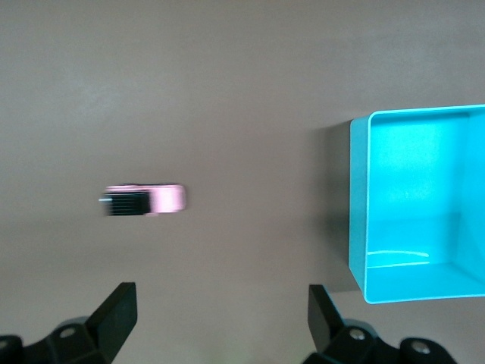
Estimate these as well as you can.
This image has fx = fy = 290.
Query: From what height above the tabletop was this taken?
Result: 21.4 in.
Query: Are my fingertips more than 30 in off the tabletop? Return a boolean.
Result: False.
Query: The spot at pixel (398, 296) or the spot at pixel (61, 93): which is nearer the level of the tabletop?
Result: The spot at pixel (61, 93).
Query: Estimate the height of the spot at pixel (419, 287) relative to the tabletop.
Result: 2.8 in.
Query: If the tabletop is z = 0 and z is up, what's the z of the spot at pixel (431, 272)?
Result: 1.1 in.
